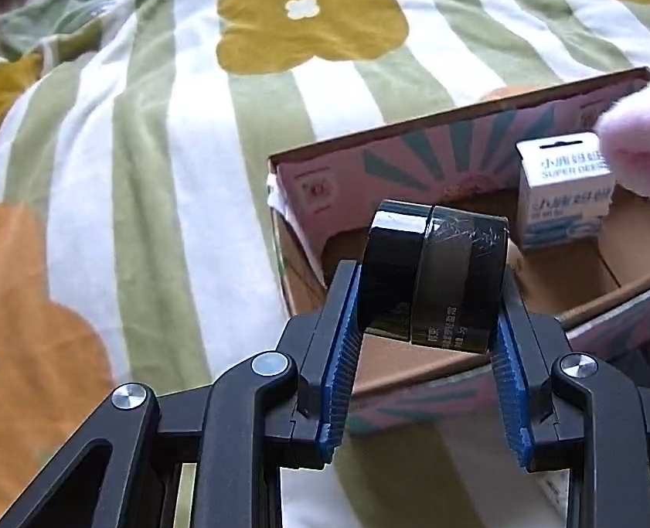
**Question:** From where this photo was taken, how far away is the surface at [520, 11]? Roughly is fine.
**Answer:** 21 inches.

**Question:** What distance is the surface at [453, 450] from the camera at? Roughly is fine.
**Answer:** 12 inches.

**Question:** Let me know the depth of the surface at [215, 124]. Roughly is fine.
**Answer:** 17 inches.

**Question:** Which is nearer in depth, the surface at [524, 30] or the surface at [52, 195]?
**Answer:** The surface at [52, 195].

